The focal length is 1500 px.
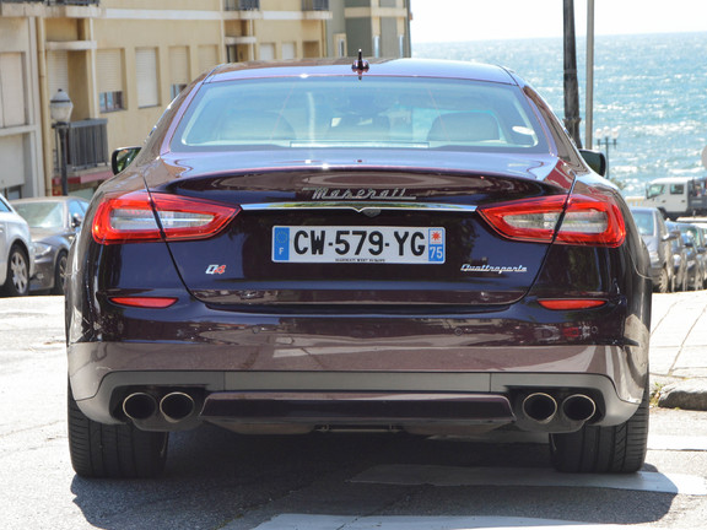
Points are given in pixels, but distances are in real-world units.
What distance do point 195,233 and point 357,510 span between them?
1.10 meters

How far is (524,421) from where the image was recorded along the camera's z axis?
4.70 metres

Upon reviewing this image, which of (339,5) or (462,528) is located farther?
(339,5)

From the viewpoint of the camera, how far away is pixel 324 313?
4567 mm

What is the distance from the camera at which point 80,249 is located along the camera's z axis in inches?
192

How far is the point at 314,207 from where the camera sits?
459 centimetres

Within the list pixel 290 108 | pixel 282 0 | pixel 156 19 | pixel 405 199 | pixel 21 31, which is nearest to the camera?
pixel 405 199

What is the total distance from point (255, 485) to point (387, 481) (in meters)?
0.47

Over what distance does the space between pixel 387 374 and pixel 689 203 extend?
77122 mm

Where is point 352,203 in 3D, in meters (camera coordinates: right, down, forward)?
(0.00, -0.19, 4.59)

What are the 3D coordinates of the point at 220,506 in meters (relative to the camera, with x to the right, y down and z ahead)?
(-0.45, 0.81, 5.06)

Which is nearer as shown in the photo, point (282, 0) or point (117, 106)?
point (117, 106)

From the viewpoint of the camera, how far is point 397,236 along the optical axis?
4.59m

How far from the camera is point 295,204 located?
461cm

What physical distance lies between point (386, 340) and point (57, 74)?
112 ft

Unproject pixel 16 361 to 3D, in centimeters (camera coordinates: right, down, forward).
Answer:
(-203, 58, 908)

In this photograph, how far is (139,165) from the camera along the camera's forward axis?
520 centimetres

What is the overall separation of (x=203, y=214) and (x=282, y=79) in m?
1.25

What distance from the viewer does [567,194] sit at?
4.72 m

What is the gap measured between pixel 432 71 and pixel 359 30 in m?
52.4

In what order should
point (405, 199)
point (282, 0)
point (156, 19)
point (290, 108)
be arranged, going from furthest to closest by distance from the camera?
point (282, 0) > point (156, 19) > point (290, 108) > point (405, 199)

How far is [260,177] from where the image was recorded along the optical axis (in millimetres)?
4650

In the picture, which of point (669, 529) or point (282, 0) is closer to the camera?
point (669, 529)
